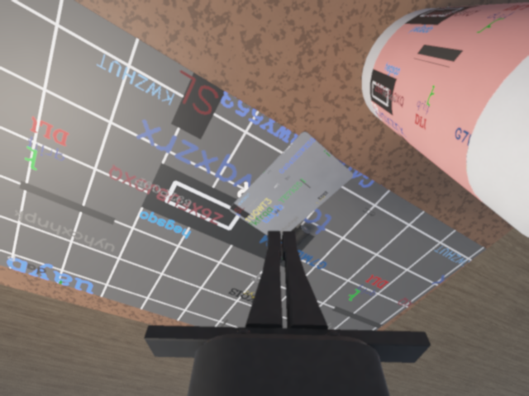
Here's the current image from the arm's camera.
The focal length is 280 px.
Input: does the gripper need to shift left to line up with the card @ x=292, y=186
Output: no
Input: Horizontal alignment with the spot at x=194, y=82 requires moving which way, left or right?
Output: Left.
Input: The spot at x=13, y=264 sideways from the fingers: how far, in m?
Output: Roughly 0.235 meters to the left for the spot at x=13, y=264.
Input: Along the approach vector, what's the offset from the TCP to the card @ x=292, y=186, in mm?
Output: I'd say 58 millimeters.
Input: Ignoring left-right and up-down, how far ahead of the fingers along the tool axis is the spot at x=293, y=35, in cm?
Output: 7.2 centimeters ahead.
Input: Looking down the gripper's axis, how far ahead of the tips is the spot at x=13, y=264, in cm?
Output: 3.8 centimeters.
